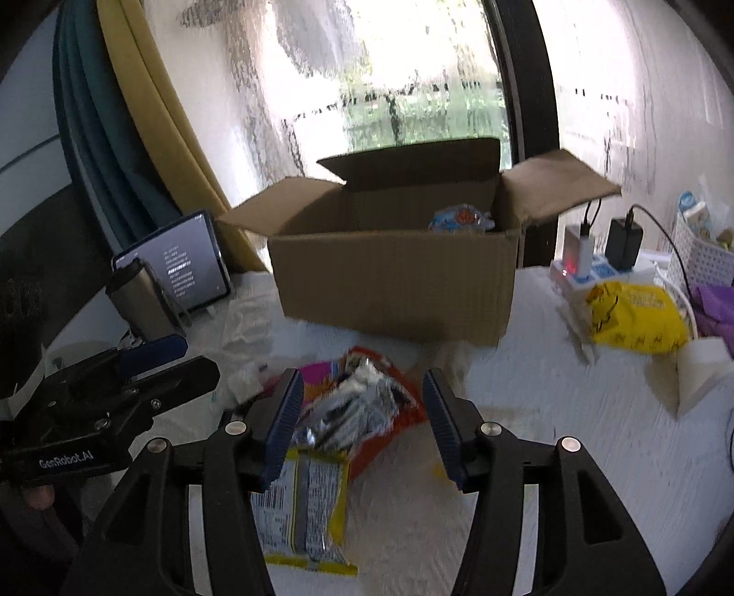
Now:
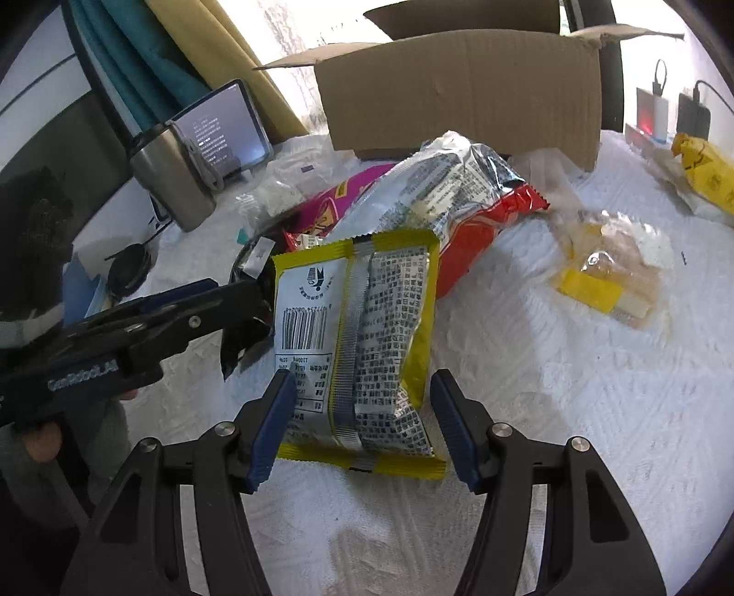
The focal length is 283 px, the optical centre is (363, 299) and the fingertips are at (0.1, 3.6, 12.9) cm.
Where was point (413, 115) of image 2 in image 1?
[348, 301]
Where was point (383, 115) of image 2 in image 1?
[324, 297]
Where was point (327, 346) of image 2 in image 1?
[283, 509]
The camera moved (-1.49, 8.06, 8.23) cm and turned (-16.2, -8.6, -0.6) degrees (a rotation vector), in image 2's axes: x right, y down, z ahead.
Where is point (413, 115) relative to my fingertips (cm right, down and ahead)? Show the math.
In image 1: (348, 301)
Lens distortion: too large to triangulate
Estimated depth ≈ 20.9 cm
Right of the camera ≈ 4.5 cm
Down from the camera ≈ -16.3 cm
From the fingertips = (right, down, depth) - fingertips = (4.5, -16.3, 20.9) - (0.1, 3.6, 12.9) = (4.4, -19.9, 8.0) cm
Between the fingers? no
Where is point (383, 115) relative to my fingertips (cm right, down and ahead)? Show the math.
In image 1: (324, 297)
Lens distortion: too large to triangulate
Estimated depth ≈ 22.2 cm
Right of the camera ≈ 1.9 cm
Down from the camera ≈ -17.1 cm
From the fingertips = (right, down, depth) - fingertips = (1.9, -17.1, 22.2) - (0.1, 3.6, 12.9) = (1.8, -20.7, 9.3) cm
Between the fingers? no
